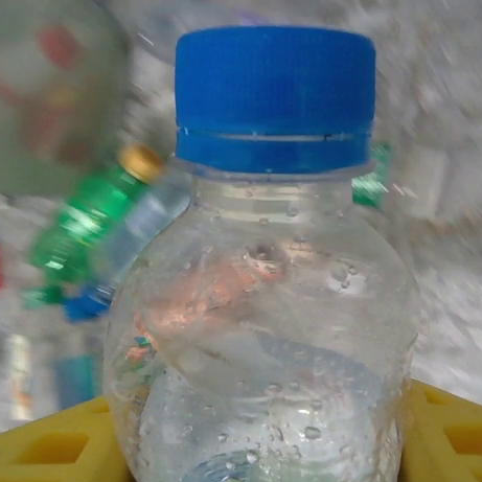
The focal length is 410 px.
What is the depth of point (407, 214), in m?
0.264
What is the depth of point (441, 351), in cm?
25.2
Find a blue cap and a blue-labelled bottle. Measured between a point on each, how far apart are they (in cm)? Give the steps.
Blue cap: pixel (251, 83), depth ≈ 6.8 cm
Blue-labelled bottle: pixel (265, 316), depth ≈ 7.3 cm
Gap in the image plane ≈ 4.0 cm
Depth gap = 7.3 − 6.8 = 0.5 cm
Distance = √(gap in the image plane² + depth gap²) = √(4.0² + 0.5²) = 4.0 cm
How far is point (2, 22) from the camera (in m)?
0.284
